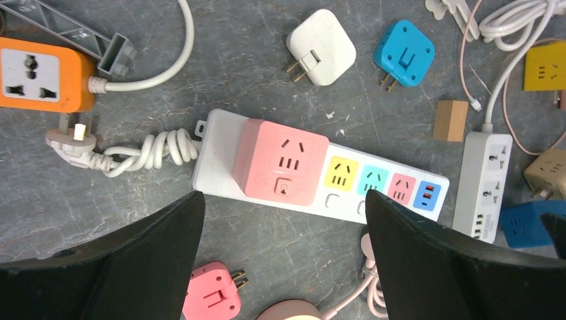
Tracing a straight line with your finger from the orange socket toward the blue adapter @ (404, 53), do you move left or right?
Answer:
right
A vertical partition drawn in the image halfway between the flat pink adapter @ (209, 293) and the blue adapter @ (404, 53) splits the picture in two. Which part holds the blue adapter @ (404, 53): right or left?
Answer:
right
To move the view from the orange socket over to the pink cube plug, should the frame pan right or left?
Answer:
right
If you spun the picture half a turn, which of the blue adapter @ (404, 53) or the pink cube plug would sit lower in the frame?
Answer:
the blue adapter
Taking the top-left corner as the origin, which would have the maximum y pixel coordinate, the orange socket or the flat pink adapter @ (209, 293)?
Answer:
the flat pink adapter
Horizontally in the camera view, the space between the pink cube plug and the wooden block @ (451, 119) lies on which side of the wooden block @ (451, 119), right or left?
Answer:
left
